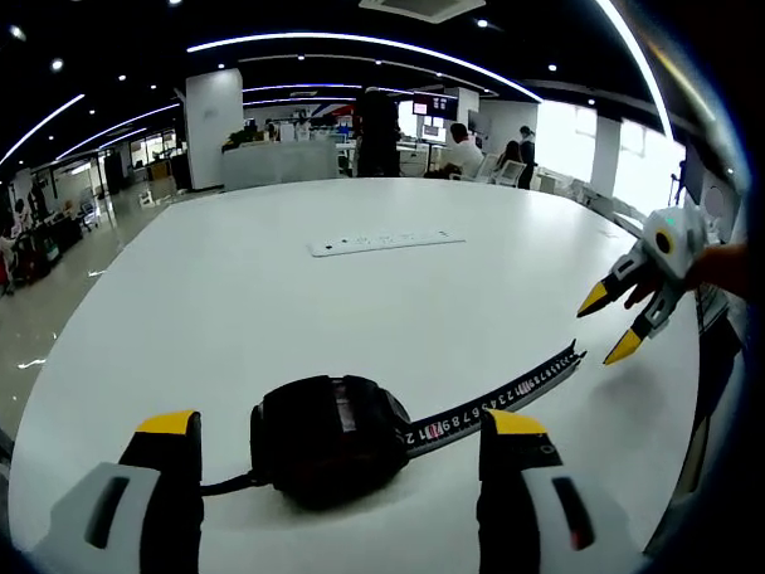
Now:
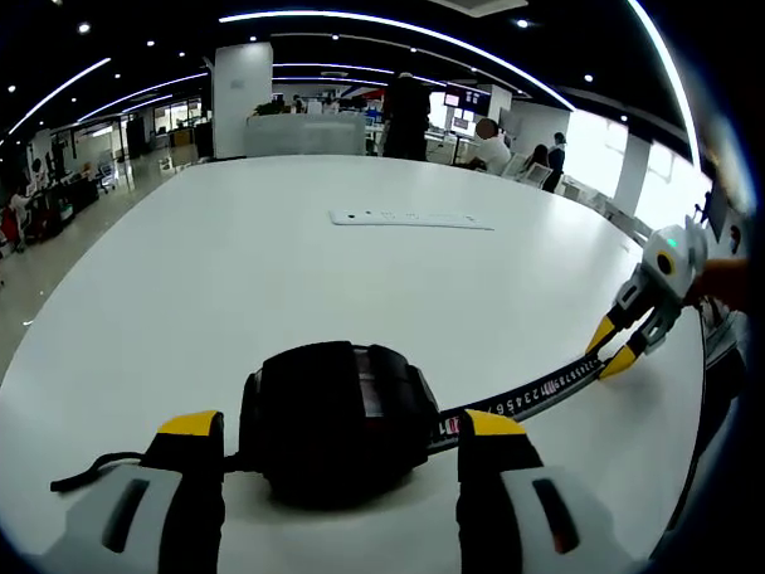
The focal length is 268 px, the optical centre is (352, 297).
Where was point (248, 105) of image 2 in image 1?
[222, 133]
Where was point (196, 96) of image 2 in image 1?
[170, 127]
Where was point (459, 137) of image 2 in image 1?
[431, 144]
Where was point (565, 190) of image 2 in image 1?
[541, 182]
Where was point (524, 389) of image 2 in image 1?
[497, 392]
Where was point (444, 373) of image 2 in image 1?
[422, 386]
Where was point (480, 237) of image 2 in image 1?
[452, 250]
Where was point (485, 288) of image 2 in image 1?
[458, 302]
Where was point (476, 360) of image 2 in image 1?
[451, 371]
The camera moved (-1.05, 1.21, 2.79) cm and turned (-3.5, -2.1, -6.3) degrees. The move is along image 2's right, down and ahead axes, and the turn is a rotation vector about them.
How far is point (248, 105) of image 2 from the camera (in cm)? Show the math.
Same point in image 1: (222, 133)
Lens distortion: too large to triangulate
Depth ≈ 381.7 cm
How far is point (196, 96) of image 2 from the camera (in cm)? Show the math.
Same point in image 1: (170, 127)
Lens distortion: too large to triangulate
Depth ≈ 368.6 cm
